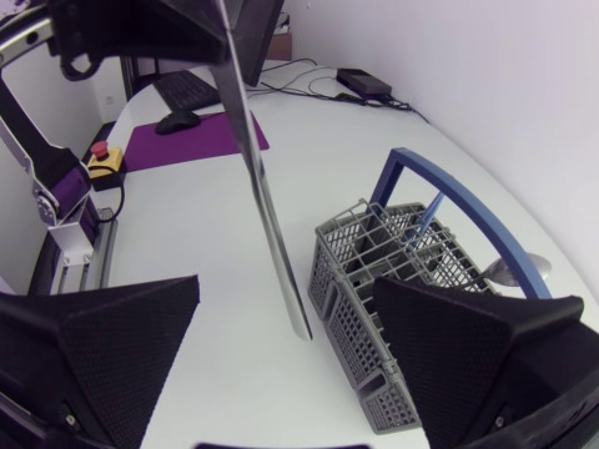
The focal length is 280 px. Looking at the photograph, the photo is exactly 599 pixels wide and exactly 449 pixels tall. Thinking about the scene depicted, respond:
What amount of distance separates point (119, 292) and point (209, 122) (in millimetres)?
735

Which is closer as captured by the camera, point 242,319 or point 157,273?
point 242,319

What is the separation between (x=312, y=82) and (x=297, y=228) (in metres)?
0.804

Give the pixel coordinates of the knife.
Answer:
(271, 213)

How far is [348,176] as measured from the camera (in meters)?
0.568

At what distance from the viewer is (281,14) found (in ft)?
3.397

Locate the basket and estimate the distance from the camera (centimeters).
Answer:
[348, 327], 25.5 centimeters

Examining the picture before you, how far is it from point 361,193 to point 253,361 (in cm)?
35.8

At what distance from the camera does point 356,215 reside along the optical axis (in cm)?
30.1

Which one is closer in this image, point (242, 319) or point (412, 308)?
point (412, 308)

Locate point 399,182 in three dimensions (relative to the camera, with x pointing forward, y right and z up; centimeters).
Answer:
(56.7, 21.2, 8.6)

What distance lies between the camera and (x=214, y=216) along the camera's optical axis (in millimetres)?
457

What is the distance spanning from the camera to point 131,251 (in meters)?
0.388

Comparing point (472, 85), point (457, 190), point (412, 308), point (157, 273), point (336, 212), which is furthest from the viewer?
point (472, 85)

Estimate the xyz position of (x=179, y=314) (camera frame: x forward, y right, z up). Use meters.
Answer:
(0.082, -0.038, -0.029)

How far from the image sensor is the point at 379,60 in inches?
39.24

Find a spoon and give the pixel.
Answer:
[504, 271]

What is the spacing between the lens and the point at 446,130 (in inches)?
30.72

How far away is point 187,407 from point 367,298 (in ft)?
0.737

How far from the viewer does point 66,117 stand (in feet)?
4.991
